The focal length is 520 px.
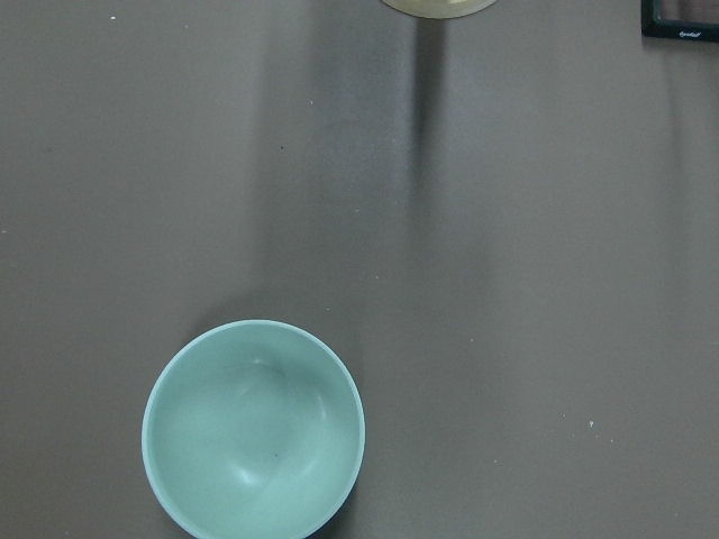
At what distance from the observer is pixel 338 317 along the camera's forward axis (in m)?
0.383

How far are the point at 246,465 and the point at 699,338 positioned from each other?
13.29 inches

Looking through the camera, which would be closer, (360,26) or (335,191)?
(335,191)

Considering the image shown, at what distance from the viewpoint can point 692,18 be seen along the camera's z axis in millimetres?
412

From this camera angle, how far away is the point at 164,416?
32.9 cm

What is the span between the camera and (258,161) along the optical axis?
0.406m

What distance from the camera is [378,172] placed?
40.4 cm

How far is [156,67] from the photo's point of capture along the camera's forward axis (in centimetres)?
42.2

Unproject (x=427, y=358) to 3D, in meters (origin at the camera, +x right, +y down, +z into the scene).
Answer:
(0.048, 0.066, 0.377)

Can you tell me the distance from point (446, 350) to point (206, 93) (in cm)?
27.6

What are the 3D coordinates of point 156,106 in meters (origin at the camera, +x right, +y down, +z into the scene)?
(-0.163, -0.129, 0.415)

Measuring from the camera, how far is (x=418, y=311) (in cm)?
38.4

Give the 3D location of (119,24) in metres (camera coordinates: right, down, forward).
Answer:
(-0.200, -0.202, 0.429)

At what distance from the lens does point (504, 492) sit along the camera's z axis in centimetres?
36.0

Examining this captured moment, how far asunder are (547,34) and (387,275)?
240mm

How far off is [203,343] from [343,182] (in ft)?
0.526

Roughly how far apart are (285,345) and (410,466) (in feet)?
0.404

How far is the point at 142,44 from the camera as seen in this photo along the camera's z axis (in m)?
0.425

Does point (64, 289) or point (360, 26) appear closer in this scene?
point (64, 289)

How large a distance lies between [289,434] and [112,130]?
27.3cm
